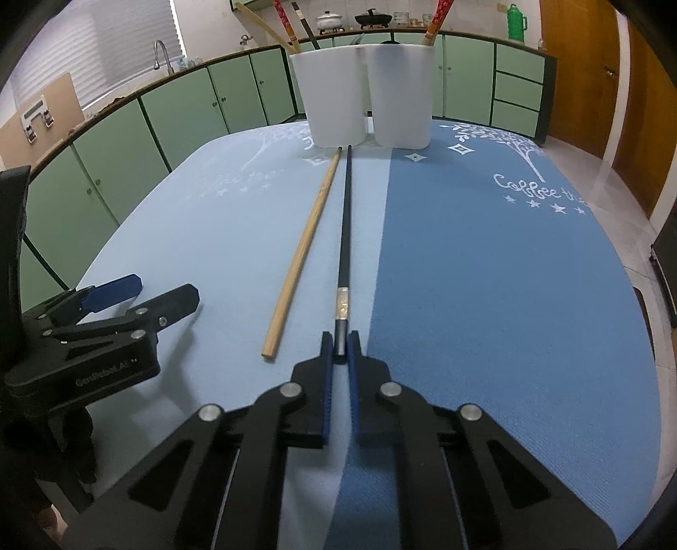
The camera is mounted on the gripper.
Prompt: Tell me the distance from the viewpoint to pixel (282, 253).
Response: The depth is 17.6 centimetres.

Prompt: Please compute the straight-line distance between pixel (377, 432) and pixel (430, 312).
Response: Roughly 8.3 centimetres in a straight line.

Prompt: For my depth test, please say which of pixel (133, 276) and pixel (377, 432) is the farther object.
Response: pixel (133, 276)

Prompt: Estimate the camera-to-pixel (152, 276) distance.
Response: Roughly 18.4 centimetres from the viewpoint.

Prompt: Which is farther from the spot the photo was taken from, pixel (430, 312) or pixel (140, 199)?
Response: That's pixel (140, 199).

